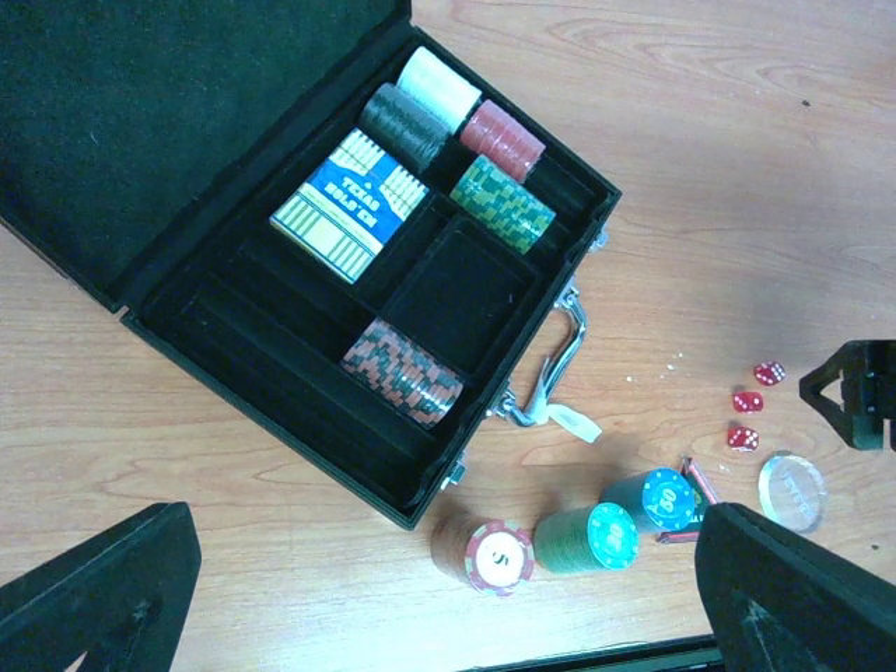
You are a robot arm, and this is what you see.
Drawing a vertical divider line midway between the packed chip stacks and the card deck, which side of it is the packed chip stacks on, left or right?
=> right
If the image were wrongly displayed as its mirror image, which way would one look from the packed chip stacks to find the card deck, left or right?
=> right
